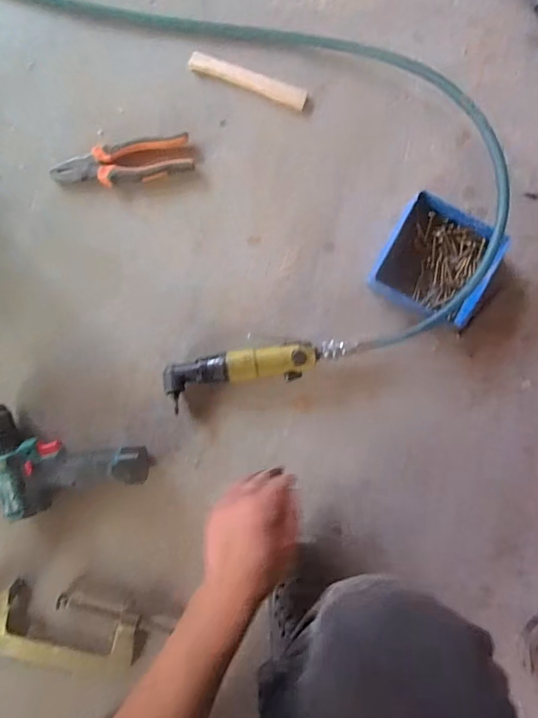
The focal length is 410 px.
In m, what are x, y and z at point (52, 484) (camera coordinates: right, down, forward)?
(-0.279, 0.160, 0.520)

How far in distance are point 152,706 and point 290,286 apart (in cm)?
46.1

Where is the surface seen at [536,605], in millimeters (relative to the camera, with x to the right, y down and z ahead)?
(353, 326, 577)

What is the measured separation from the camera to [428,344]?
57.7cm

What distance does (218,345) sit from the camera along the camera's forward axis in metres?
0.56

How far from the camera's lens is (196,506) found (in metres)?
0.57

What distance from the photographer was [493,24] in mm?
559

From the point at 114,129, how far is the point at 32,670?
748 mm

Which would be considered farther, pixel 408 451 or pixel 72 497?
pixel 408 451

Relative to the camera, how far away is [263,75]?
1.790 ft

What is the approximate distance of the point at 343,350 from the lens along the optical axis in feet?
1.77

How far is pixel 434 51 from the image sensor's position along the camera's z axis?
1.843ft

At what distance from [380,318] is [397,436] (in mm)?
165

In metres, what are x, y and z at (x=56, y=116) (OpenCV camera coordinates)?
(-0.290, -0.331, 0.539)

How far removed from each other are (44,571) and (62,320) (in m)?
0.34

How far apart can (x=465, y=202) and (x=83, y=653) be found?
0.81m

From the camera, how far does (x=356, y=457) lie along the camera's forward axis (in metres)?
0.58

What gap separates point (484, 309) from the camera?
0.57 meters

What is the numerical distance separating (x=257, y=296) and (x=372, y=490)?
309 millimetres

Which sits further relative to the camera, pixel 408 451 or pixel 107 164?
pixel 408 451
